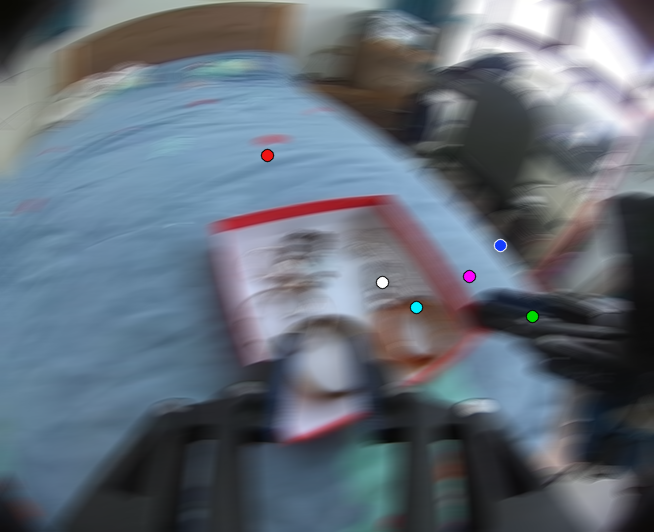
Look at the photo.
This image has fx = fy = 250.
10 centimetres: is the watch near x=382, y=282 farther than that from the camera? yes
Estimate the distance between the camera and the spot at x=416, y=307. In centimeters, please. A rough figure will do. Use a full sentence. From where the picture was taken, the spot at x=416, y=307 is about 25 centimetres away.
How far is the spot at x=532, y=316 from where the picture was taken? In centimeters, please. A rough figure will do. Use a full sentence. The distance between the lens and the spot at x=532, y=316 is 11 centimetres.
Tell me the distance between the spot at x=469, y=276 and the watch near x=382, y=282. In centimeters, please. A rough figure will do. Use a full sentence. Going straight from the spot at x=469, y=276 to the watch near x=382, y=282 covers 13 centimetres.
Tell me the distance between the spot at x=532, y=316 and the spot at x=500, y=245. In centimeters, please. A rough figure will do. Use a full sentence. The 3D distance between the spot at x=532, y=316 and the spot at x=500, y=245 comes to 140 centimetres.
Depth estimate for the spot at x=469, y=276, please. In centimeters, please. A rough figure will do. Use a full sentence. The camera is separated from the spot at x=469, y=276 by 29 centimetres.
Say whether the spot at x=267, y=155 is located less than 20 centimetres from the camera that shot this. no
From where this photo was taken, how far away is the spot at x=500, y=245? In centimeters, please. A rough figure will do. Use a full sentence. From the lens, the spot at x=500, y=245 is about 117 centimetres away.
